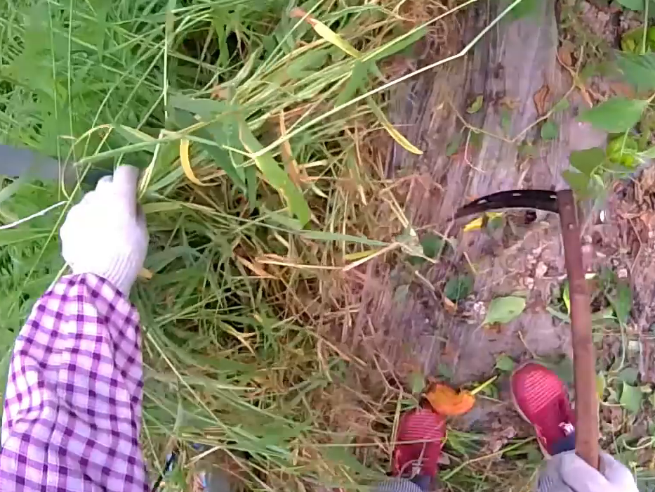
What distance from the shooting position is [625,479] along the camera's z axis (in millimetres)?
268

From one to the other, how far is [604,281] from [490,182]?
11.37 inches

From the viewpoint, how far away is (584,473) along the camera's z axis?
0.281 meters

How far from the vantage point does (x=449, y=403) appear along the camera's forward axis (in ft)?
2.465

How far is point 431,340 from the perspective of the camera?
77.1 centimetres

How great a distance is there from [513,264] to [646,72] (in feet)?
1.586

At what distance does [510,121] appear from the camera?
68.4 cm

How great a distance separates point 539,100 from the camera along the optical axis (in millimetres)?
677

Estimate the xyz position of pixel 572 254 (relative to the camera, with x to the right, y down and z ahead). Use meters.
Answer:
(0.291, 0.011, 0.457)

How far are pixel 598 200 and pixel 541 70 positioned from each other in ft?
0.879

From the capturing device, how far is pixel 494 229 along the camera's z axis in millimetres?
719

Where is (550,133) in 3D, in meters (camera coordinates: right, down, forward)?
(0.388, -0.202, 0.672)

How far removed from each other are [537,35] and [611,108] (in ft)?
1.494

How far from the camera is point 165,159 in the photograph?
39.1cm

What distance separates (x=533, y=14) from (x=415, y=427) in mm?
820

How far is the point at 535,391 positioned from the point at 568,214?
0.329m

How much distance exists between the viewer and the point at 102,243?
1.185 ft

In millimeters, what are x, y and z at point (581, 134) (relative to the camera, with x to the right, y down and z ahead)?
(452, -205, 665)
